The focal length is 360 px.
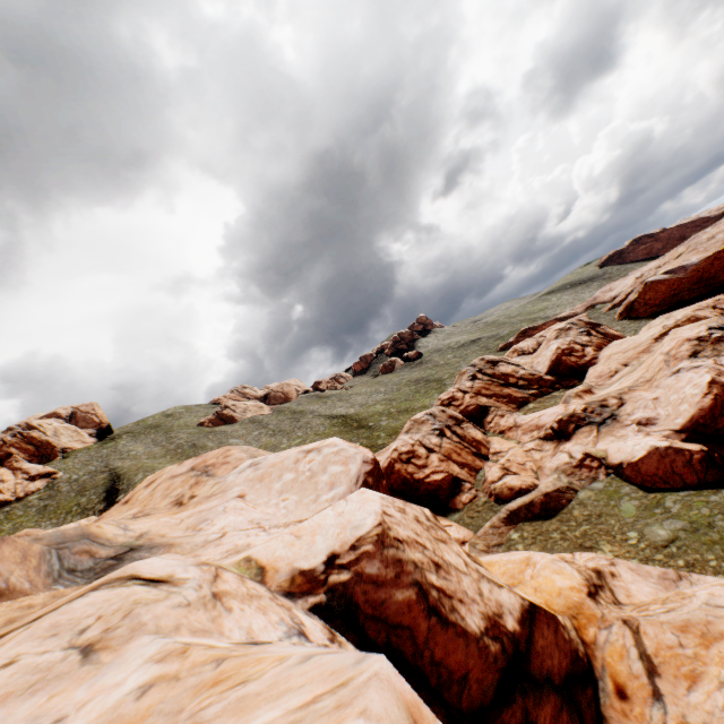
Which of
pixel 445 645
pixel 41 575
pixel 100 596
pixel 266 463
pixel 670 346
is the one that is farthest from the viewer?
pixel 670 346

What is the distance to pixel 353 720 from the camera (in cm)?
217

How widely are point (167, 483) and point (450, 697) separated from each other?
1976 centimetres

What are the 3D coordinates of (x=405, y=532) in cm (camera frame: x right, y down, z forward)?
(140, 546, 1161)

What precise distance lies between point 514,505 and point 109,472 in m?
74.0

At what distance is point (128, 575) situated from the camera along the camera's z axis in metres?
7.66

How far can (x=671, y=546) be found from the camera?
21.7 meters

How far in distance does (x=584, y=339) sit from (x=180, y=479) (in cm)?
5401

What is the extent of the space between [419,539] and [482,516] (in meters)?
23.1

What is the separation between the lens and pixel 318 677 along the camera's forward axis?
9.50ft

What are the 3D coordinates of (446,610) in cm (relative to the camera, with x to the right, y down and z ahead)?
(234, 689, 1004)

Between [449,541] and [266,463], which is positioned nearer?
[449,541]

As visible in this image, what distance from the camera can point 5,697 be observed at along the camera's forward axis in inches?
190

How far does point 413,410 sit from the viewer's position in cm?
6462

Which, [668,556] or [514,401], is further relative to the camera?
[514,401]

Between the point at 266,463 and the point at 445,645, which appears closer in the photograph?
the point at 445,645

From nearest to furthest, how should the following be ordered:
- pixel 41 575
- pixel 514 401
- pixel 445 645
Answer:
1. pixel 445 645
2. pixel 41 575
3. pixel 514 401

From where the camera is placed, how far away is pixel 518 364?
5431 cm

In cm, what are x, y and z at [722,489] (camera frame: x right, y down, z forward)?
(2355, 832, 2366)

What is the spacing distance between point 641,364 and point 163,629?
154ft

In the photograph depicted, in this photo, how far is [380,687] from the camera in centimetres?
250

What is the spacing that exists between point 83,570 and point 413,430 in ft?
112

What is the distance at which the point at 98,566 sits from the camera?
490 inches
